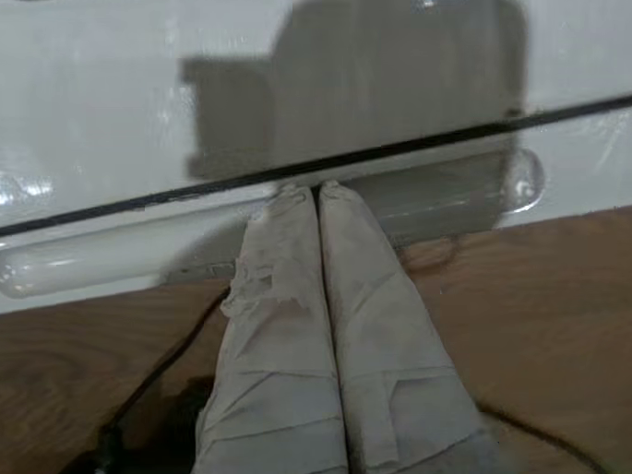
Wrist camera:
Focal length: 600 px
For this image, is the surface at column 12, row 112 less than 70 cm away from the camera?
A. No
B. Yes

B

the depth at the surface at column 118, row 183?
A. 31.5 cm
B. 65.1 cm

A

Along the viewing direction, how far away is the surface at column 161, row 140?
A. 30.4 cm
B. 53.2 cm

A

Tell me if the surface at column 84, row 157 is nearer to the camera than 80 cm.
A. No
B. Yes

B

Estimate the distance from the camera to the surface at column 54, row 119.
A. 31.0 cm
B. 17.1 cm

A

Distance of the surface at column 54, row 119 relative to the surface at column 12, row 112?
A. 2.6 cm
B. 4.9 cm
C. 0.8 cm
D. 1.4 cm

A

